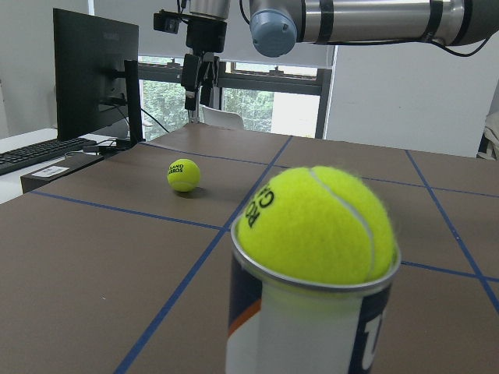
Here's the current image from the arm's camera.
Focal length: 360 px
How wide is the ball at column 316, row 226 from the gripper's point of view?
a: 18.6 centimeters b: 9.1 centimeters c: 6.4 centimeters d: 13.0 centimeters
c: 6.4 centimeters
Let me know the depth of the ball at column 316, row 226.
a: 13.7 centimeters b: 8.4 centimeters
a: 13.7 centimeters
